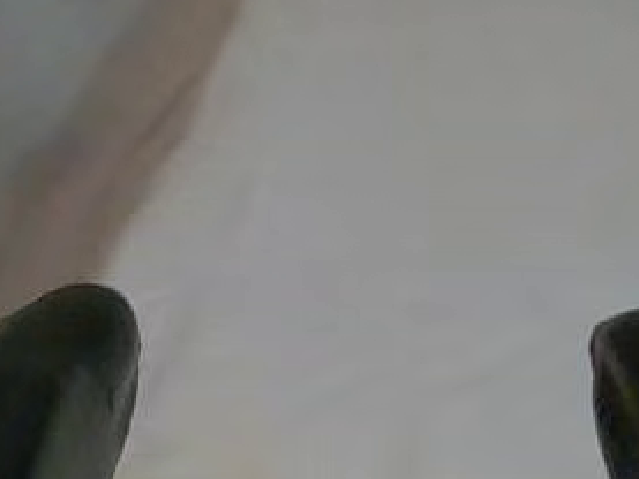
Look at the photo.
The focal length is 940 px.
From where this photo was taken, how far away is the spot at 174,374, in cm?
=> 42.3 cm
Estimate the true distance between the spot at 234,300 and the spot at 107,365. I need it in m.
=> 0.391 m
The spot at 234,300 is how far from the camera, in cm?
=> 48.1 cm
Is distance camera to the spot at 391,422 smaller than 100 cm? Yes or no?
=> Yes
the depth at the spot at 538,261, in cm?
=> 52.8 cm
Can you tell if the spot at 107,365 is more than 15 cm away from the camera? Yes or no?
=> No
